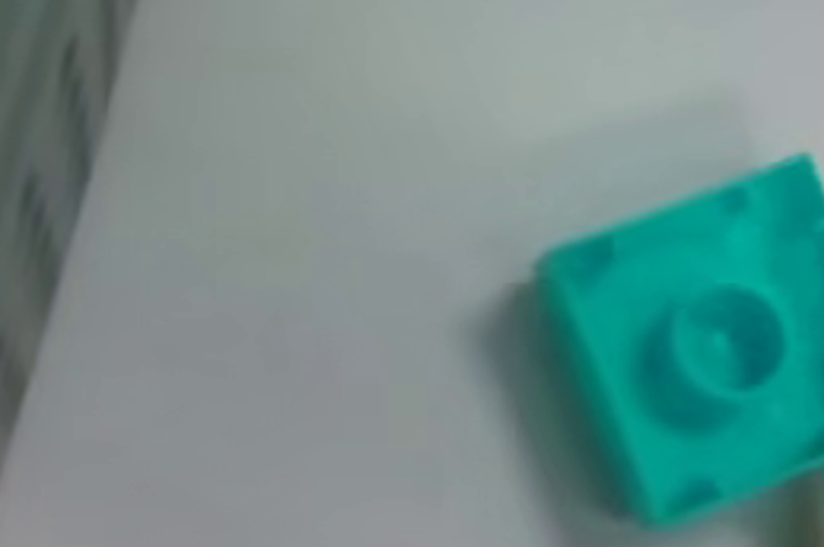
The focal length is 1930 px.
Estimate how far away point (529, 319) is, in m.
0.215
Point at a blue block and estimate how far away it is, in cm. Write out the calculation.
Position in the image: (733, 354)
Endpoints: (670, 209), (783, 479)
Span in pixels = √((783 − 670)² + (479 − 209)²) = 293 px
Actual span ≈ 3.1 cm
Distance = focal length × actual span / span in pixels = 1930 × 3.1 / 293 = 20.4 cm
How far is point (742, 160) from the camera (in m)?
0.220
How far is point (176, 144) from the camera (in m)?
0.216
